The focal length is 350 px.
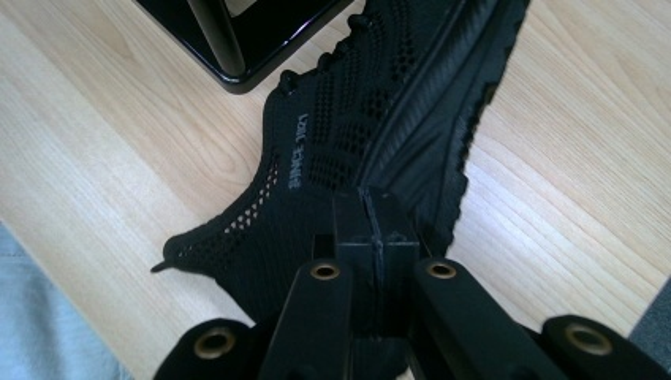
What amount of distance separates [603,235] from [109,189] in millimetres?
299

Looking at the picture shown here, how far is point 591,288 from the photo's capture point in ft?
0.652

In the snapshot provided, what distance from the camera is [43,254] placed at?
0.644 ft

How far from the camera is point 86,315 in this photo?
0.189 m

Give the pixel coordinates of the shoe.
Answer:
(371, 135)

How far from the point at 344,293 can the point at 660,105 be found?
0.912 ft

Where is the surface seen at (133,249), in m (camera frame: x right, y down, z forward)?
(-0.116, 0.034, 0.198)

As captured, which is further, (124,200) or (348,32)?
(348,32)

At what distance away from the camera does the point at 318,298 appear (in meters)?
0.063

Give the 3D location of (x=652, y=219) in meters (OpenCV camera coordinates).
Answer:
(0.194, 0.018, 0.209)

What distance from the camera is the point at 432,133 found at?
0.104m

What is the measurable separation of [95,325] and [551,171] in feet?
0.926

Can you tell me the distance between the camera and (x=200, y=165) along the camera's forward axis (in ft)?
0.690

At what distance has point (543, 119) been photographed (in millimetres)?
222

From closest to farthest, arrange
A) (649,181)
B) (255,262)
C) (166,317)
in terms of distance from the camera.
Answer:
1. (255,262)
2. (166,317)
3. (649,181)

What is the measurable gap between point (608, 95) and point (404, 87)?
20.3cm

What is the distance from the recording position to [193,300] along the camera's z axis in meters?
0.192

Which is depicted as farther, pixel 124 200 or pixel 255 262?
pixel 124 200
